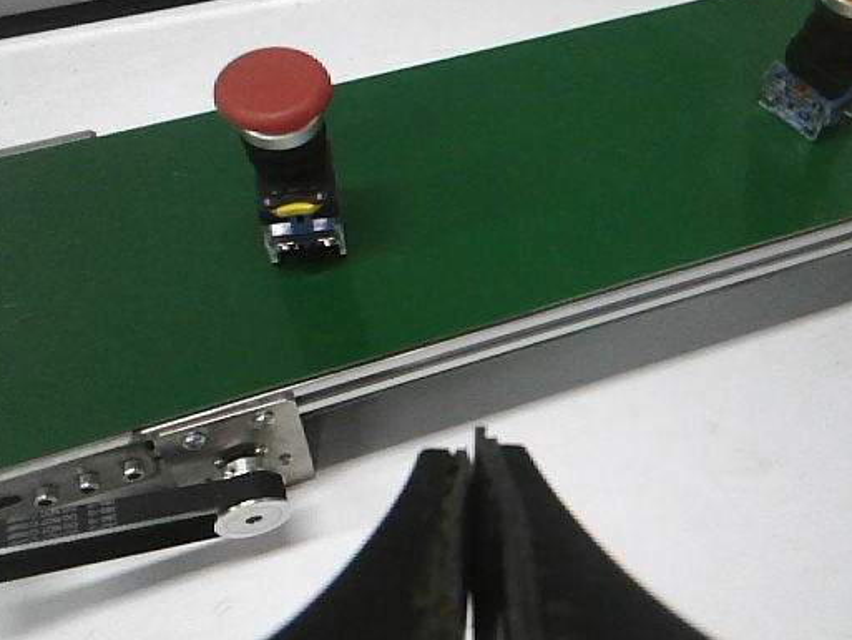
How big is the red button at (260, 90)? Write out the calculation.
Real span ≈ 3.6 cm
Edge pixels: (215, 90), (331, 90)
Apparent span = 331 − 215 = 116 px
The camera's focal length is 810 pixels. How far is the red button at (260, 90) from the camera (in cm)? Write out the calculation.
Distance = focal length × real span ÷ apparent span = 810 × 3.6 ÷ 116 = 25.1 cm
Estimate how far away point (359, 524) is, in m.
0.332
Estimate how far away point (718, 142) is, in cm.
35.7
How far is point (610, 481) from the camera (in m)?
0.343
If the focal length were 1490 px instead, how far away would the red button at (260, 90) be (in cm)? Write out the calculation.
Distance = focal length × real span ÷ apparent span = 1490 × 3.6 ÷ 116 = 46.2 cm
